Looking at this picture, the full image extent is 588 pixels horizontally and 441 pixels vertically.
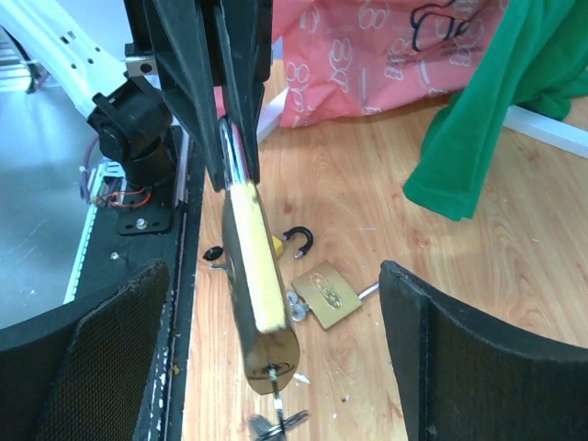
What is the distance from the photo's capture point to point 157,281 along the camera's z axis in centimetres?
13.6

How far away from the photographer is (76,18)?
2.135ft

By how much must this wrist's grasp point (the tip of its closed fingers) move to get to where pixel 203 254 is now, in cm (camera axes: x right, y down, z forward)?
(-10.3, 2.3, 33.5)

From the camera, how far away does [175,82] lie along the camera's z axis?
20.4 centimetres

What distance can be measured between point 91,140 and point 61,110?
0.355 ft

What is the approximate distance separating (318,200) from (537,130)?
12.98 inches

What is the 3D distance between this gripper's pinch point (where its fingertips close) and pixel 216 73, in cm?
8.7

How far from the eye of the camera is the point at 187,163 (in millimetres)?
578

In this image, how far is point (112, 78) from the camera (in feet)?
1.421

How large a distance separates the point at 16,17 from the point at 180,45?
0.348m

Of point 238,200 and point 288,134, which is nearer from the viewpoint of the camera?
point 238,200

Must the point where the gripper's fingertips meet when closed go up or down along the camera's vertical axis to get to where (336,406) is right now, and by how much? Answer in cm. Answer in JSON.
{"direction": "down", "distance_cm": 15.9}

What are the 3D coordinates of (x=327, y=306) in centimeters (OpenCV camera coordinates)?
(3.6, 9.1, 42.3)

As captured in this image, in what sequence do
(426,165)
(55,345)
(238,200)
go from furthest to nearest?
(426,165) → (238,200) → (55,345)

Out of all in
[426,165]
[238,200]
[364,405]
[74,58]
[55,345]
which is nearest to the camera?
[55,345]

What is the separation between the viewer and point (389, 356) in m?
0.401

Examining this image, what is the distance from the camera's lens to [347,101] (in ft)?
1.805

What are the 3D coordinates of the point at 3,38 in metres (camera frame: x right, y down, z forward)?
(-0.604, -0.379, 0.806)

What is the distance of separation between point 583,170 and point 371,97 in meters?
0.300

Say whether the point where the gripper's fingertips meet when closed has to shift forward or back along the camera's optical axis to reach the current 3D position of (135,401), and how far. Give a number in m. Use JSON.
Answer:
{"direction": "back", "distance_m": 0.032}

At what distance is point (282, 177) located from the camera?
21.66 inches

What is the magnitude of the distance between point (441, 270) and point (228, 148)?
1.224 feet

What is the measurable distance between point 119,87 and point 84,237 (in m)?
0.199

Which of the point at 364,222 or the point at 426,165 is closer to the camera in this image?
the point at 426,165

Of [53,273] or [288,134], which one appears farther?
[288,134]

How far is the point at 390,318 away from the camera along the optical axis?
133 millimetres

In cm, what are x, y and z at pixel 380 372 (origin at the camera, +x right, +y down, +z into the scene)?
(8.6, 15.1, 39.3)
